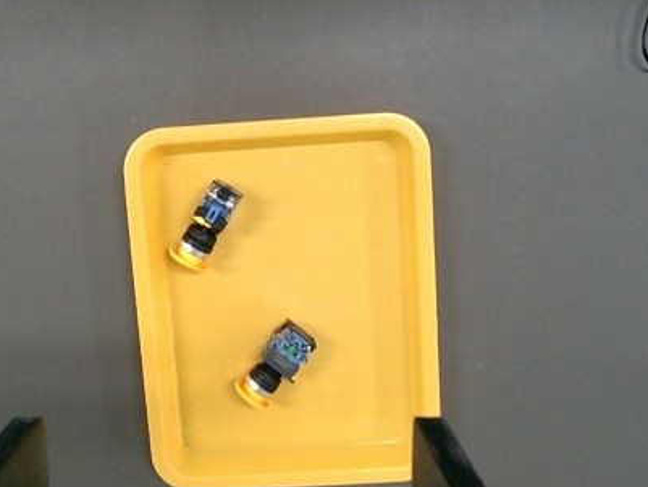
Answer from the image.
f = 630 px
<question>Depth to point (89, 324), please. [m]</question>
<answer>0.581 m</answer>
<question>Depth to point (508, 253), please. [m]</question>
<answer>0.597 m</answer>
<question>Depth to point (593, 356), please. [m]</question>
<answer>0.617 m</answer>
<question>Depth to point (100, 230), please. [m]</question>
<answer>0.568 m</answer>
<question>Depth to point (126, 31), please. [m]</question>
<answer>0.542 m</answer>
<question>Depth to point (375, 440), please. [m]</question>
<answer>0.614 m</answer>
